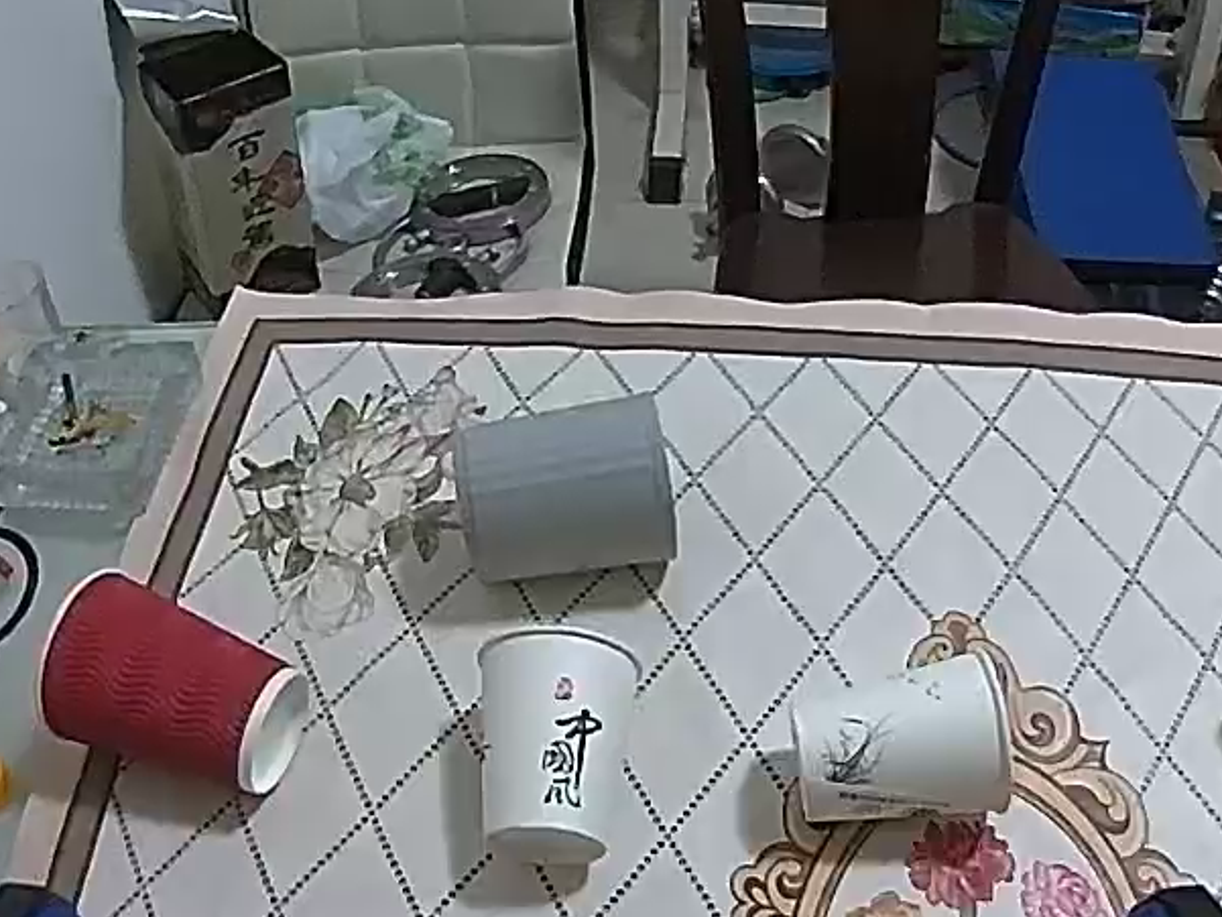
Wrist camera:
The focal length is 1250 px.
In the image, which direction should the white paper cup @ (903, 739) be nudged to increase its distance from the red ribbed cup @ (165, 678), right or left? right
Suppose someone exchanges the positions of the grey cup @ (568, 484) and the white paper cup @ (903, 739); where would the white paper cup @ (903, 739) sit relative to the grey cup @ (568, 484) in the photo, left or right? left
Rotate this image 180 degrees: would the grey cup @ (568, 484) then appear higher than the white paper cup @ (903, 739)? no
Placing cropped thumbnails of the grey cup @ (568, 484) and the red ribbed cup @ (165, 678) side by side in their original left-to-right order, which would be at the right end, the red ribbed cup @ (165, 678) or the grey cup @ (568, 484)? the grey cup
